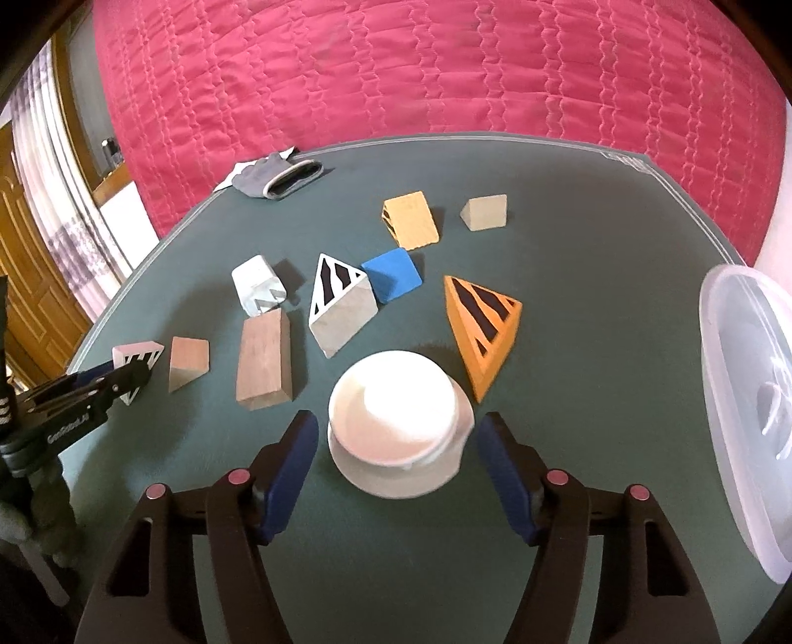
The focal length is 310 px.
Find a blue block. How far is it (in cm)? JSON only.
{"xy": [394, 280], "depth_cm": 18.1}
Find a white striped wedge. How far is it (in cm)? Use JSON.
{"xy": [342, 307], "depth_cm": 15.1}
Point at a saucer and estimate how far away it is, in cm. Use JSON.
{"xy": [394, 482], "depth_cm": 11.0}
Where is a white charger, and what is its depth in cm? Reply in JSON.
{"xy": [258, 290], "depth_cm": 18.3}
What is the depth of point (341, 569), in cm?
9.4
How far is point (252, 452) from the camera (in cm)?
13.2
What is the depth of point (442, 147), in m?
0.358
